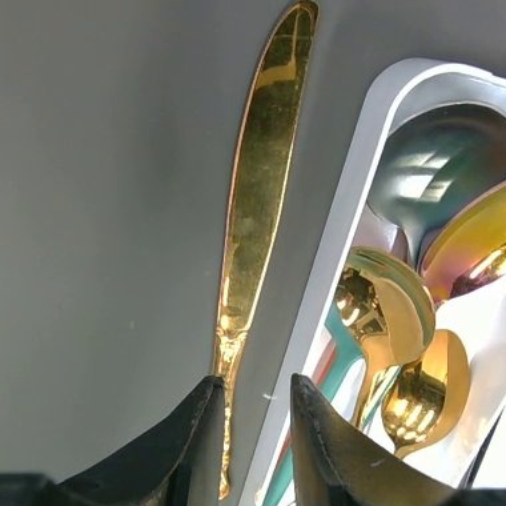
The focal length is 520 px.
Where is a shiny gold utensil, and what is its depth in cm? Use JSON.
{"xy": [266, 133], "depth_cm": 18.1}
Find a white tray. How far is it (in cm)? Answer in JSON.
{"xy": [501, 320], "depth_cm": 21.1}
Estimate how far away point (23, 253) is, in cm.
20.4
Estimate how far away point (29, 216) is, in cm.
19.7
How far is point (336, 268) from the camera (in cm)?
17.0
